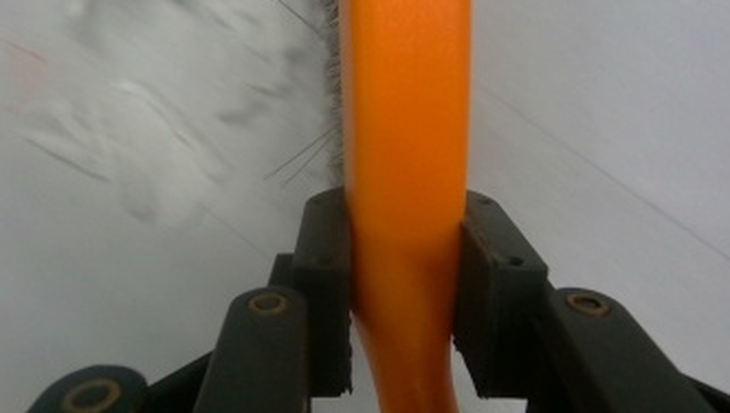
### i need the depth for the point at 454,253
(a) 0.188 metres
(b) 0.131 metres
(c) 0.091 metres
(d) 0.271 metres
c

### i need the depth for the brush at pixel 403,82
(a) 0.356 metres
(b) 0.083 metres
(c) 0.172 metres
b

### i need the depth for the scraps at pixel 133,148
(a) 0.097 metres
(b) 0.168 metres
b

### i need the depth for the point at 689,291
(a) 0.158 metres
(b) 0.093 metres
a

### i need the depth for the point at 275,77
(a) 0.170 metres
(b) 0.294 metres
a

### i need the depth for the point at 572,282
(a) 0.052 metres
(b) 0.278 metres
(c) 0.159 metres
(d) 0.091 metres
c

